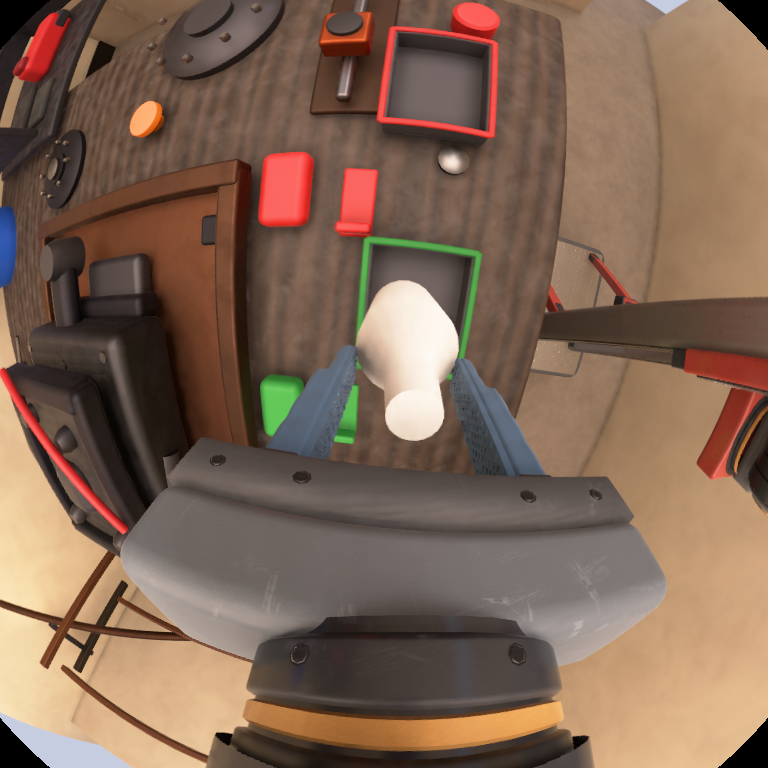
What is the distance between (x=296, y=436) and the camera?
0.103 m

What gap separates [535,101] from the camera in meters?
0.360

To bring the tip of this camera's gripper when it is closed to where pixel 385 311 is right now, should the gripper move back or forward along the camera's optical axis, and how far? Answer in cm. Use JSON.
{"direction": "back", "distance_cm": 2.1}

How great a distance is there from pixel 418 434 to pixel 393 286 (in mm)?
179

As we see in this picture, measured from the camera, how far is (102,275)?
0.455 metres

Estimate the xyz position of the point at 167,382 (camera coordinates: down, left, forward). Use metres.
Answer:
(-0.003, 0.454, 0.533)

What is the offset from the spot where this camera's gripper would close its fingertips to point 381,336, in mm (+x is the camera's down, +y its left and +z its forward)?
(-16, 16, -34)

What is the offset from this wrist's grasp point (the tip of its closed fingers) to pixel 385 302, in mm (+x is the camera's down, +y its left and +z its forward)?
(-42, 13, -15)

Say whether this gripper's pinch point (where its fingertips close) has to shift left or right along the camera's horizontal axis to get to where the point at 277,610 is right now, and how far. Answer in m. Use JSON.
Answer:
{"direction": "left", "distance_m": 0.032}

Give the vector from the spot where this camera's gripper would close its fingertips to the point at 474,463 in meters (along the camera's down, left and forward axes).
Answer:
(0.047, -0.027, -0.076)

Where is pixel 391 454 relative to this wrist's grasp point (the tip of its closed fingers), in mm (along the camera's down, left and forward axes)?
(175, -3, 496)

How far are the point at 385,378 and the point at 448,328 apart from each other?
65 millimetres

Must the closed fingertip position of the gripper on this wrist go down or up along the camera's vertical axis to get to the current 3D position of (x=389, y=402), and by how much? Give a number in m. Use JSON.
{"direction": "down", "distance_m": 0.018}

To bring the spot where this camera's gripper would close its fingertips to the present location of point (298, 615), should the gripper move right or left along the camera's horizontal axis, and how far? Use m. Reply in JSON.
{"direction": "left", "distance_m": 0.028}

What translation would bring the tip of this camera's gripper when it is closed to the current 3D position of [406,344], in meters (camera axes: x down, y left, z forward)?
(-0.010, 0.002, -0.049)

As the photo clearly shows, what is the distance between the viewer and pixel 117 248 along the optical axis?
480mm

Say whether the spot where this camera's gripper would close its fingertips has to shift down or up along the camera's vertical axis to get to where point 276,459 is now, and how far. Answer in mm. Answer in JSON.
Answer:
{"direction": "down", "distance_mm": 31}

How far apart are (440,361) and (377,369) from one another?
35 millimetres

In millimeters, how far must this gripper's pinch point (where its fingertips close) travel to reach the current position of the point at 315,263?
416

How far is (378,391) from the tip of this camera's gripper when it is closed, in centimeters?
43.1
